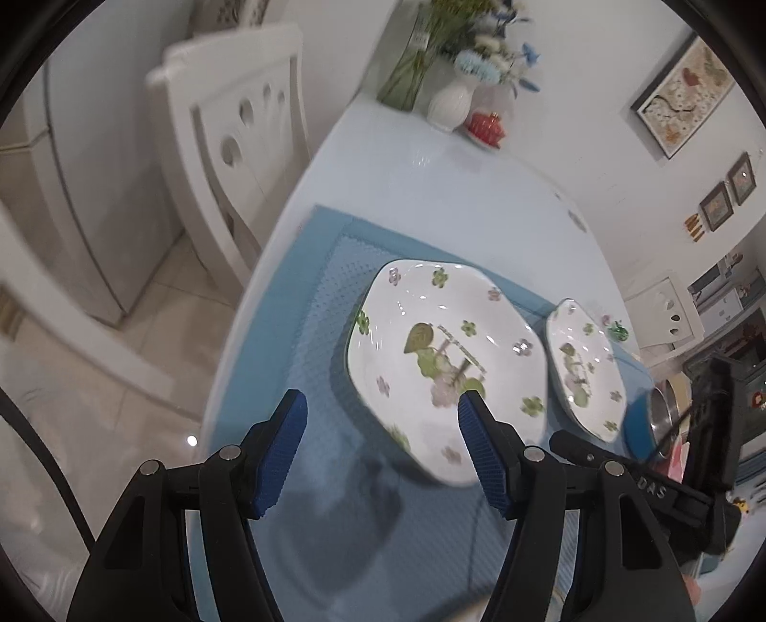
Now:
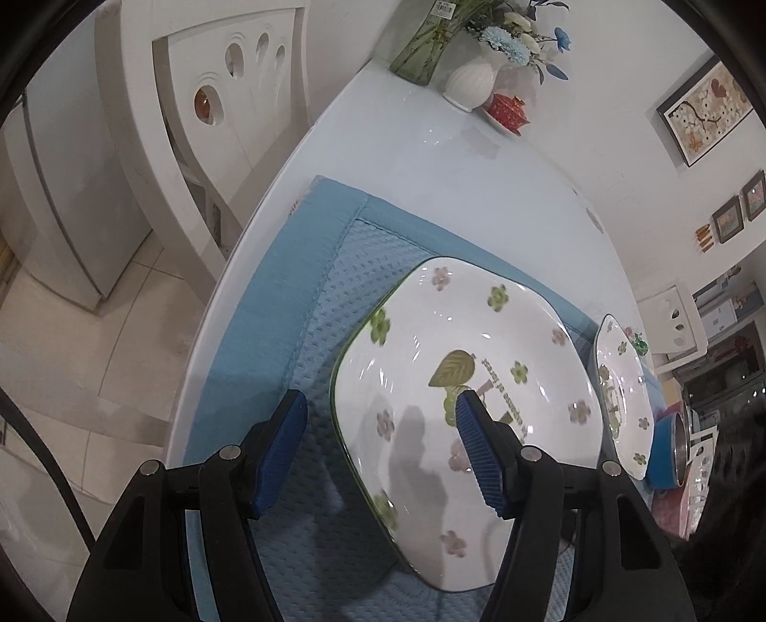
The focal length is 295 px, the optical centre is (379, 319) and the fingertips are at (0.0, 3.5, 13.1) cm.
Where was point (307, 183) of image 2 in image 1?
[308, 210]
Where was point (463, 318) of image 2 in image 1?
[418, 299]
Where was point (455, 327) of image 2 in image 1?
[414, 307]
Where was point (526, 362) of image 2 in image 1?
[472, 320]
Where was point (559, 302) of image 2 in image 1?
[517, 290]
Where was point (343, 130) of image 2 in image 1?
[335, 164]
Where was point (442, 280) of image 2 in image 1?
[396, 277]
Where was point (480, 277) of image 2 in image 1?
[429, 267]
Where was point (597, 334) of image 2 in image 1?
[554, 313]
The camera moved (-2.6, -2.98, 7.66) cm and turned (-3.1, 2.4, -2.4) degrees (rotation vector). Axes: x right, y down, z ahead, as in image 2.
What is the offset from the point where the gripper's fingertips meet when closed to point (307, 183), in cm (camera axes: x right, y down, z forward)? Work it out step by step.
Same point in image 1: (308, 210)
Lens distortion: too large to triangulate
Depth by eye ~ 20.0 cm
Right of the camera ~ -5.4 cm
Down from the camera ~ -10.2 cm
From the fingertips = (right, down, depth) - fingertips = (-5.4, -10.2, 20.0) - (0.0, 3.5, 13.1) = (-5.4, -13.7, 6.9) cm
Between the fingers? no
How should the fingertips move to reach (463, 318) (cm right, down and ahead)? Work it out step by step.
Same point in image 1: (418, 299)
Lens distortion: small
Corrected for the turn = (418, 299) rotated by (3.1, -2.4, 2.4) degrees = (407, 284)
Disparity in x = 407 - 463 = -56 px
Pixels from centre = 407 - 379 = 28 px
Depth = (focal length * move right - pixels from centre * move ahead) / disparity = (295 * (-2.6) - 28 * 7.66) / (-56) = (-767 - 214.48) / (-56) = -981.48 / (-56) = 17.5 cm
Right of the camera = (x - centre x) * depth / focal length = (463 - 379) * 17.5 / 295 = 5.0 cm
Down from the camera = (y - centre y) * depth / focal length = (318 - 319) * 17.5 / 295 = -0.1 cm
From the fingertips = (right, down, depth) - fingertips = (5.0, -0.1, 17.5) - (0.0, 3.5, 13.1) = (5.0, -3.6, 4.4) cm
Between the fingers? no
